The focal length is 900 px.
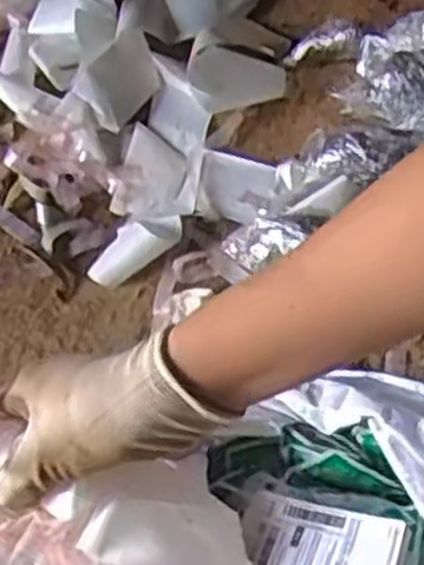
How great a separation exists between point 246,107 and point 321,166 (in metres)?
0.147

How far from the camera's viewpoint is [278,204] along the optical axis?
936 millimetres

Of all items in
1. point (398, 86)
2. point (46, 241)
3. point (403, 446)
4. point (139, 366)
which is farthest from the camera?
point (46, 241)

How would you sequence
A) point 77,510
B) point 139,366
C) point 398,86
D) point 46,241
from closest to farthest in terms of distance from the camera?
point 139,366, point 77,510, point 398,86, point 46,241

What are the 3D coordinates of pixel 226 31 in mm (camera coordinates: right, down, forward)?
(17, -292, 1032)

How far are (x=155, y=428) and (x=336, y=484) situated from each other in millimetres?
333

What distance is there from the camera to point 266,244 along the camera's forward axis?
0.878m

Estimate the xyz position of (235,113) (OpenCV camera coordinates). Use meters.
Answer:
(0.027, -0.191, 1.007)

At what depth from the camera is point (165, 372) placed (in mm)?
419

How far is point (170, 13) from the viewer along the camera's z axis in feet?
3.614

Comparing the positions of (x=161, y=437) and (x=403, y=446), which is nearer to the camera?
(x=161, y=437)

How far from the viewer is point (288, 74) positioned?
1.021 metres

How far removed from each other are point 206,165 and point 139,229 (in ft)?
0.380

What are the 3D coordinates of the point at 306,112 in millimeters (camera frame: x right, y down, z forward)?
(103, -187, 972)

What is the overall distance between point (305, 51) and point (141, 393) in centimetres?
67.5

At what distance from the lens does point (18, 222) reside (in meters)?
1.016

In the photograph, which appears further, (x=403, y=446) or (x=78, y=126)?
(x=78, y=126)

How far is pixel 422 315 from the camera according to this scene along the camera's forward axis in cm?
38.7

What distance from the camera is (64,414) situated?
0.444 meters

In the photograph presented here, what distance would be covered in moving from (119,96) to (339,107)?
0.858 ft

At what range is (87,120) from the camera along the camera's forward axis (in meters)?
1.027

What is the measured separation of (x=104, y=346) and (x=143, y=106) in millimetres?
292

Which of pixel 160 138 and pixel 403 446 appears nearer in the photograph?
pixel 403 446
